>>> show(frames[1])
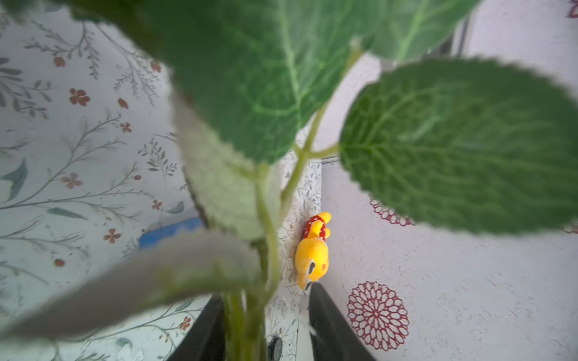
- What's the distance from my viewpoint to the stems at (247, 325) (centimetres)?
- 6.3 centimeters
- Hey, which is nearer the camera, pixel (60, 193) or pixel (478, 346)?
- Pixel (60, 193)
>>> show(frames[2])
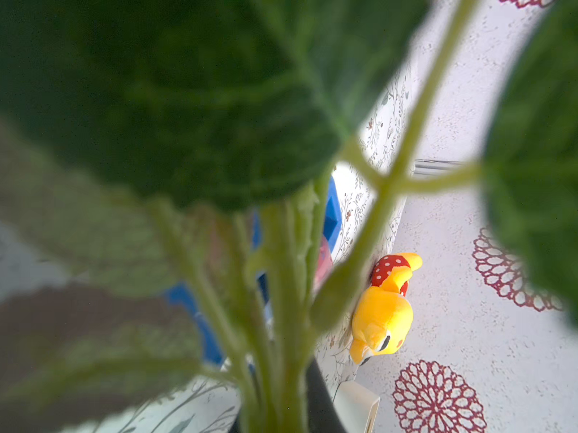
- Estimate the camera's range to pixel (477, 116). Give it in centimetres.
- 47.6 centimeters
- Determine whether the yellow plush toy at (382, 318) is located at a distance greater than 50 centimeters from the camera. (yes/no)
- No
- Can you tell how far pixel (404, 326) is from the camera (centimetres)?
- 36.2 centimeters
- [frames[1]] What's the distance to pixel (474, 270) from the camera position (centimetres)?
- 53.6 centimeters
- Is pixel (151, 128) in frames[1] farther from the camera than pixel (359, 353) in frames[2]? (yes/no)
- No
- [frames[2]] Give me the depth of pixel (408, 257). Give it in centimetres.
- 44.0 centimeters
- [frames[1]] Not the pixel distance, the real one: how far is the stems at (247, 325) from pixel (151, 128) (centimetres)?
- 26.0 centimeters
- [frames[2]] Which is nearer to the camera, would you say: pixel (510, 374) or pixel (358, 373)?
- Pixel (510, 374)
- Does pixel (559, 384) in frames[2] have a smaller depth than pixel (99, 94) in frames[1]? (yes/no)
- No
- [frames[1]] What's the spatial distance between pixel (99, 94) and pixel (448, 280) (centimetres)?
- 82.4 centimeters
